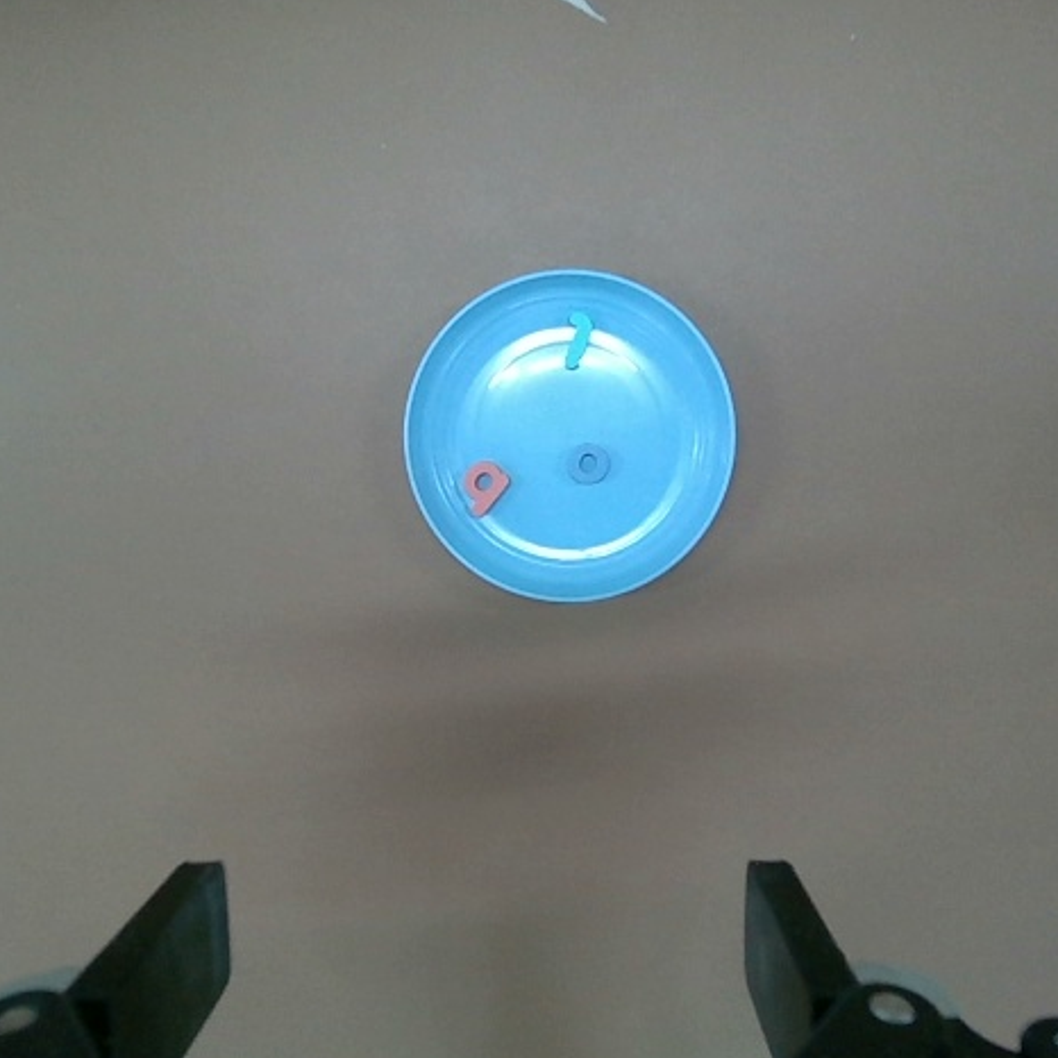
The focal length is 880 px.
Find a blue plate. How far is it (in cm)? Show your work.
Location: (664, 380)
Edges: (405, 437), (736, 437)
Size in pixels = 736 - 405 = 331 px
Real size ≈ 19.8 cm
Depth = focal length × real size / size in pixels = 880 × 19.8 / 331 = 52.6 cm
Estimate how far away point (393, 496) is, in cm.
55.8
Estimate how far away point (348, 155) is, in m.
0.524
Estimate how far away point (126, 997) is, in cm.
11.5
